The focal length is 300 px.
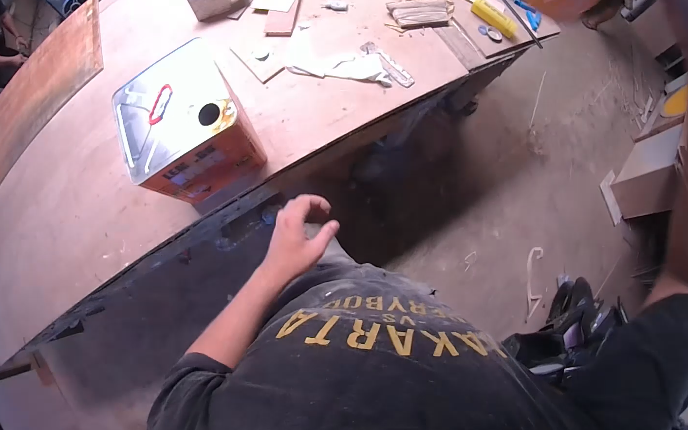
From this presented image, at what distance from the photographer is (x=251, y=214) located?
1.437 meters

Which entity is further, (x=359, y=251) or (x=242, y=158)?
(x=359, y=251)

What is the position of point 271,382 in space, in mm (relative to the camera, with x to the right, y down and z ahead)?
(-57, 136, 209)

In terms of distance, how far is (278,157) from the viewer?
713 mm

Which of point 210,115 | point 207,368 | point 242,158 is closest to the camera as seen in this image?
point 207,368

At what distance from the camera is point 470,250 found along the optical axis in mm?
1563

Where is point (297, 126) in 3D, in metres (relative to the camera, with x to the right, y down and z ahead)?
(-0.117, -0.221, 0.722)

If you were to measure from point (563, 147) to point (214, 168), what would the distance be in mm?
2127

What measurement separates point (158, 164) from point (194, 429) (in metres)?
0.422

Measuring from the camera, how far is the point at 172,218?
2.237 ft

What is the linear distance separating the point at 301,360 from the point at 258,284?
0.210 m

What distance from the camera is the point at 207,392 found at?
0.231 meters

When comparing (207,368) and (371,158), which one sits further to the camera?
(371,158)

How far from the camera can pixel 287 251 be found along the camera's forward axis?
422 mm

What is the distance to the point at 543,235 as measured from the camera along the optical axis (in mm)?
1590

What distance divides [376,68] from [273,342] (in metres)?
0.711

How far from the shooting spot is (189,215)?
69.6 centimetres

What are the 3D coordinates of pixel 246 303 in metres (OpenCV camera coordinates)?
(-0.141, 0.129, 0.408)

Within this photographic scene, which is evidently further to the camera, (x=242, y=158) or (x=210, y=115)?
(x=242, y=158)

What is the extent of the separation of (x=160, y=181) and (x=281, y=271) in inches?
11.37

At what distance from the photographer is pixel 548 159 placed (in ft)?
5.386

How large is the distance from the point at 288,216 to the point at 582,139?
234.3cm

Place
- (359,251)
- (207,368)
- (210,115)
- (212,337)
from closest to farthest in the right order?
(207,368) → (212,337) → (210,115) → (359,251)
